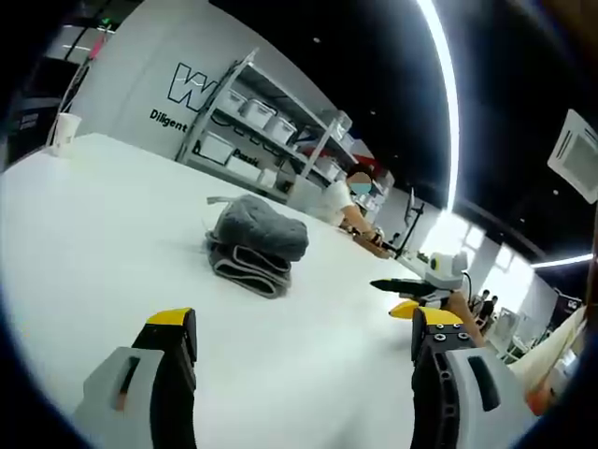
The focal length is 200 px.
Q: Which is the closer of the two, point x=423, y=354 or point x=190, y=161?
A: point x=423, y=354
Q: Which is the closer of the two, point x=272, y=167 or point x=162, y=182?
A: point x=162, y=182
Q: Which is the closer of the two, point x=300, y=238 or point x=355, y=267?
A: point x=300, y=238
